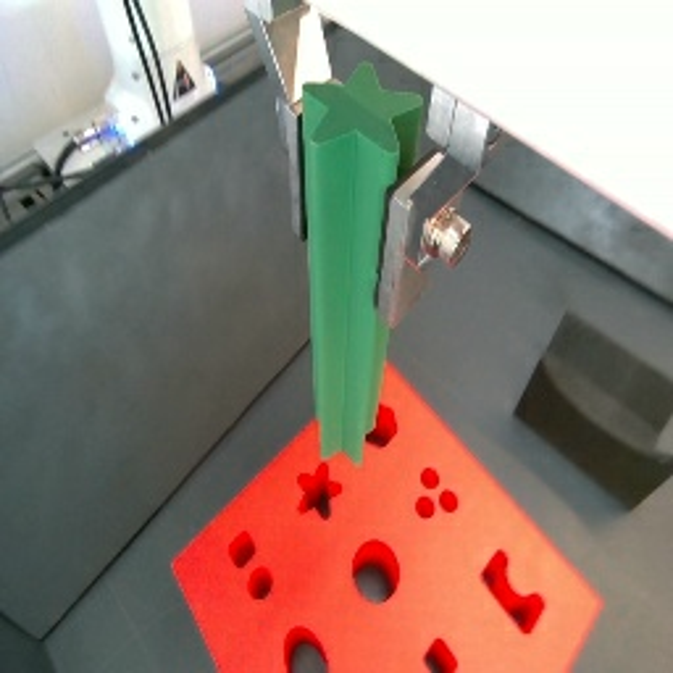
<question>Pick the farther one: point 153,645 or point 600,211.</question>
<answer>Point 600,211.</answer>
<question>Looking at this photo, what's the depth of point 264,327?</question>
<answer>44.5 centimeters.</answer>
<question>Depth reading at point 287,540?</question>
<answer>32.6 centimeters.</answer>
